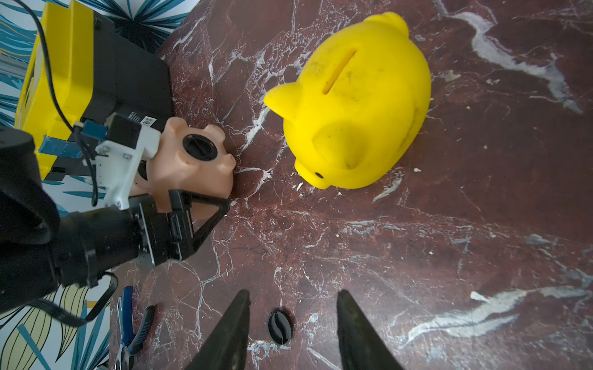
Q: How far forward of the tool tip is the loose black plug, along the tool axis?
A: 0.09 m along the approach axis.
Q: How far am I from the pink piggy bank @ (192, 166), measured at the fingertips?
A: I'd put it at 0.20 m.
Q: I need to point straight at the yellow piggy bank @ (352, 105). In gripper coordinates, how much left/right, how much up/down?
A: You'd move 0.04 m to the right and 0.07 m up.
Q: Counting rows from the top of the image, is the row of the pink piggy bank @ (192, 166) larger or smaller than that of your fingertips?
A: The row number is smaller for the pink piggy bank @ (192, 166).
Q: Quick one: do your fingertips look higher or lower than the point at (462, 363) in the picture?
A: The fingertips are higher in the picture.
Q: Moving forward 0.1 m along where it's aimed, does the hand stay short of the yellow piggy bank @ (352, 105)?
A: No.
